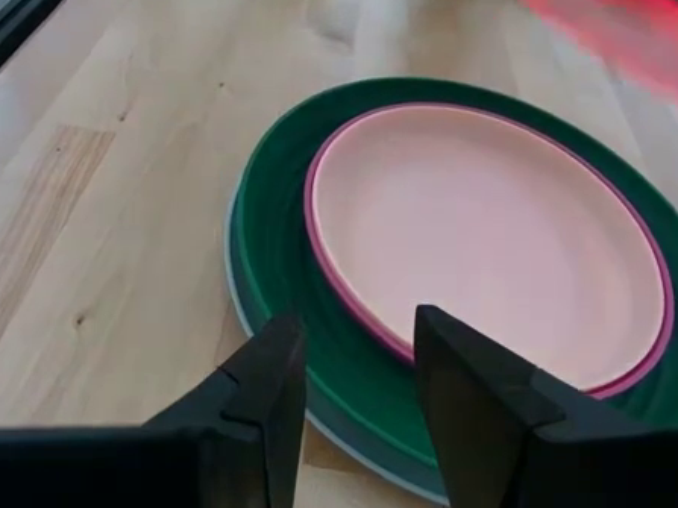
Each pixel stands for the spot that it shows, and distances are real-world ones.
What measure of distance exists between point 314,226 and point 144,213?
0.099 m

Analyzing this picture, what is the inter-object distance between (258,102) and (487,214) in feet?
0.559

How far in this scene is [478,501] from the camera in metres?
0.076

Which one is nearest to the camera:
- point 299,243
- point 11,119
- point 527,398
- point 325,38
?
point 527,398

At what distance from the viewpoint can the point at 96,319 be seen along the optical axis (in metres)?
0.220

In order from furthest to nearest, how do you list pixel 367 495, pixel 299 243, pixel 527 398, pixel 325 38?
pixel 325 38
pixel 299 243
pixel 367 495
pixel 527 398

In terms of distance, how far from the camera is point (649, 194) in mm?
295

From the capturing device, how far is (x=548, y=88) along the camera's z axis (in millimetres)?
422

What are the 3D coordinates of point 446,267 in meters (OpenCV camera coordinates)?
(0.054, 0.007, 0.254)

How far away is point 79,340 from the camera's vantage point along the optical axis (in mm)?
212

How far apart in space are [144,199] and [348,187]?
0.367 ft

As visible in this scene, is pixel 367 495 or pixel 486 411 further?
pixel 367 495

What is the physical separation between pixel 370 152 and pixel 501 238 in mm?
86

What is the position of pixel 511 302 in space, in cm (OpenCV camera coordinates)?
(8.5, 2.4, 24.9)

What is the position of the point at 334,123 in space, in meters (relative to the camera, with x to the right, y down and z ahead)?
(-0.003, -0.075, 0.286)

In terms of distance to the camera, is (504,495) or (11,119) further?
(11,119)

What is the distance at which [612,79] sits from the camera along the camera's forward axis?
453 mm

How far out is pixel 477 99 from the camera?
31.7 centimetres

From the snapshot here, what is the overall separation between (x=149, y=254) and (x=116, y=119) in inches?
4.36

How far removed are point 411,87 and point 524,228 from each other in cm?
11.0

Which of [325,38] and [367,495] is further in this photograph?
[325,38]

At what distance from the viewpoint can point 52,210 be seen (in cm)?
25.2

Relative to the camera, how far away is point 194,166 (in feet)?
0.953
